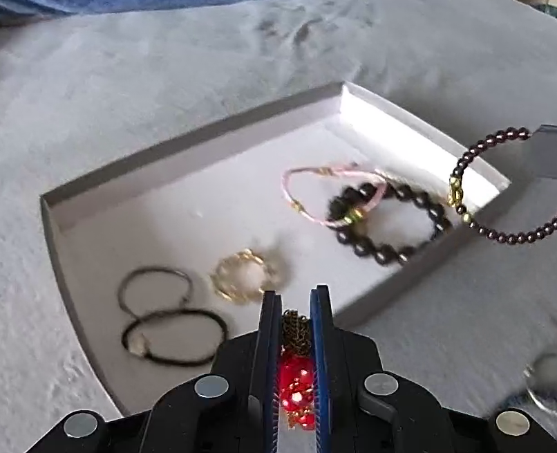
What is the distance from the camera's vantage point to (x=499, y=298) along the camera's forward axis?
9.85 inches

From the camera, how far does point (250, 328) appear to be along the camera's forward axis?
241 mm

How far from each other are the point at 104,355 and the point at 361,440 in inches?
7.65

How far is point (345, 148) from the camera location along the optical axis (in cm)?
36.5

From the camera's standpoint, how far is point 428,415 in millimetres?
69

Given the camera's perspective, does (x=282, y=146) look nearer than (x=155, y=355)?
No

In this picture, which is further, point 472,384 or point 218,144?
point 218,144

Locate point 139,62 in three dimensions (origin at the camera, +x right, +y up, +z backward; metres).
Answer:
(-0.185, 0.212, -0.509)

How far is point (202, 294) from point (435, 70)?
0.424 metres

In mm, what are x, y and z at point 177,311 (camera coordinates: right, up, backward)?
(-61, -51, -247)

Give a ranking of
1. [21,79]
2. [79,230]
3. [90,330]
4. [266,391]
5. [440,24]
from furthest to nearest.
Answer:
[440,24]
[21,79]
[79,230]
[90,330]
[266,391]

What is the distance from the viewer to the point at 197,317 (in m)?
0.245

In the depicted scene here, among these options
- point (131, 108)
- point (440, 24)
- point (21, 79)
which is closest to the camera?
point (131, 108)

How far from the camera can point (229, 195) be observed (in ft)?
1.063

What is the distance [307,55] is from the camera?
511 mm

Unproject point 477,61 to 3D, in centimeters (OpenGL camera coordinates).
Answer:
(28.2, 23.1, -52.5)

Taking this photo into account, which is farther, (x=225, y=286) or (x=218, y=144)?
(x=218, y=144)

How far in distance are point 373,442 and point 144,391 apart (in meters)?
0.172

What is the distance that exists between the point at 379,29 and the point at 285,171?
0.395 meters

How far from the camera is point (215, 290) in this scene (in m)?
0.258

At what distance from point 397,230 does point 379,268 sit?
1.52 inches

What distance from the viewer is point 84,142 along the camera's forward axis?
1.248 feet

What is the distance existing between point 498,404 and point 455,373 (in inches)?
1.27
